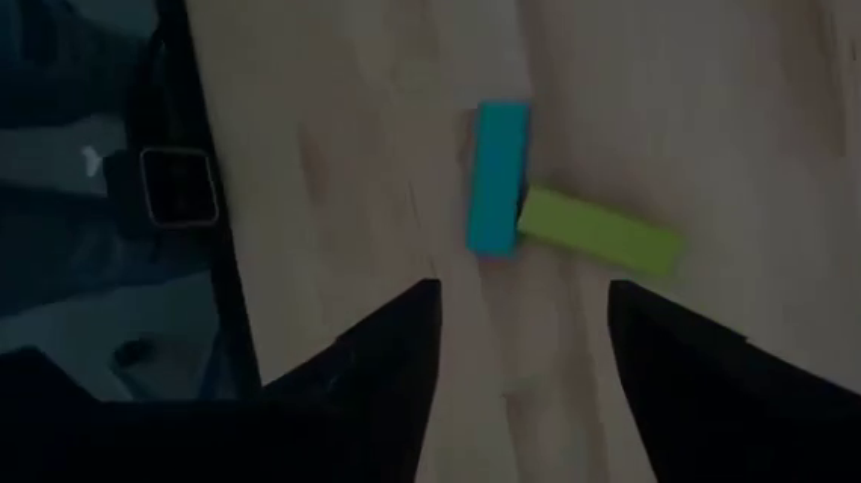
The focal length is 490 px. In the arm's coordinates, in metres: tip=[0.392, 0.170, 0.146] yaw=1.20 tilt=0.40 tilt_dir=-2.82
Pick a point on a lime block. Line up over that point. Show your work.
Lime block: pixel (600, 231)
Where the gripper would land: (575, 235)
Gap right in the image ≈ 0.012 m
Gap up in the image ≈ 0.002 m
Image right, in the arm's axes = (cos(yaw), sin(yaw)) = (cos(1.20), sin(1.20)) = (0.362, 0.932)
Image up, in the arm's axes = (-sin(yaw), cos(yaw)) = (-0.932, 0.362)
Move = gap right · image right + gap up · image up = 0.012 · (0.362, 0.932) + 0.002 · (-0.932, 0.362) = (0.002, 0.012) m
Target = tip + move = (0.392, 0.170) + (0.002, 0.012) = (0.394, 0.182) m
Distance to move = √(0.002² + 0.012²) = 0.012 m
Already lined up (within 0.02 m)? 0.012 < 0.02, so yes
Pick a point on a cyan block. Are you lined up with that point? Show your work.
Cyan block: pixel (500, 178)
Where the gripper would land: (575, 235)
Gap right in the image ≈ -0.038 m
Gap up in the image ≈ 0.028 m
Image right, in the arm's axes = (cos(yaw), sin(yaw)) = (cos(1.20), sin(1.20)) = (0.362, 0.932)
Image up, in the arm's axes = (-sin(yaw), cos(yaw)) = (-0.932, 0.362)
Move = gap right · image right + gap up · image up = -0.038 · (0.362, 0.932) + 0.028 · (-0.932, 0.362) = (-0.040, -0.025) m
Target = tip + move = (0.392, 0.170) + (-0.040, -0.025) = (0.352, 0.145) m
Distance to move = √((-0.040)² + (-0.025)²) = 0.047 m
Lined up (within 0.02 m)? 0.047 ≥ 0.02, so no
